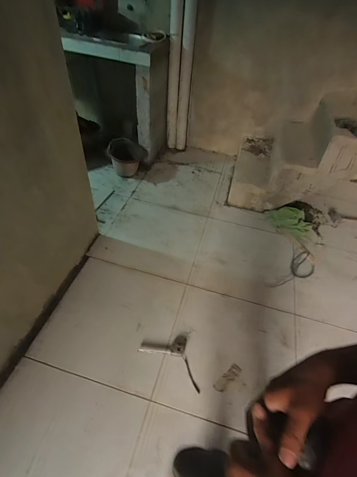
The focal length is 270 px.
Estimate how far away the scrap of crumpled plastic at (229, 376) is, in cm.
122.4
